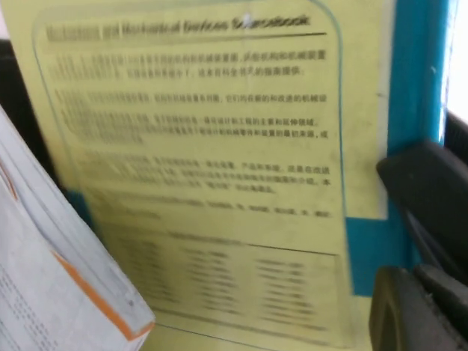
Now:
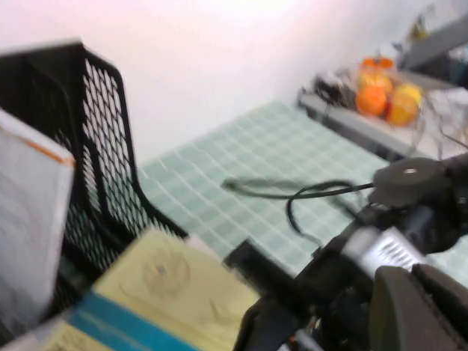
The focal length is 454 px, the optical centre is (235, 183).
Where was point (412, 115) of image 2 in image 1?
out of view
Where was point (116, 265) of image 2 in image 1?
out of view
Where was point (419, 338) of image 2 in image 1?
on the gripper
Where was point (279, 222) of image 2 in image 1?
out of view
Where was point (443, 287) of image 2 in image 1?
on the gripper
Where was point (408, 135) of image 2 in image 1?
out of view
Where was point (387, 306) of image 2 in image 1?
on the gripper
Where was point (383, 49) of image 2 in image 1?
out of view
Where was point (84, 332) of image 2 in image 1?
out of view
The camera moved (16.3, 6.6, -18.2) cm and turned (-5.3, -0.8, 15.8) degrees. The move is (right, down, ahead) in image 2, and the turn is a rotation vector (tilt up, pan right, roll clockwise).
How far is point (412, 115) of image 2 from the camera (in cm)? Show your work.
In image 1: out of view, so can't triangulate
Depth by eye ~ 111.7 cm
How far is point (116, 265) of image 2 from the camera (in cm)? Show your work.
In image 1: out of view, so can't triangulate
Depth by eye ~ 48.1 cm
